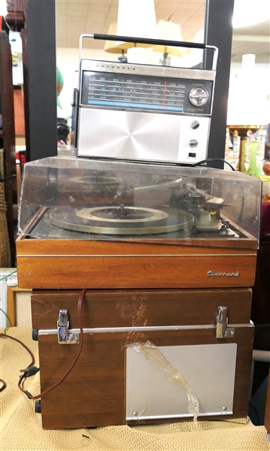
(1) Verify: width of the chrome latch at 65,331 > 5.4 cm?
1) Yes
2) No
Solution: 2
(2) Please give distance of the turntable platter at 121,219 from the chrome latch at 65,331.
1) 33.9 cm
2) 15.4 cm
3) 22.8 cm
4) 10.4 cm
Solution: 3
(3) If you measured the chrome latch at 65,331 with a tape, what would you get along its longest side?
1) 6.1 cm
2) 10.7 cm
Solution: 1
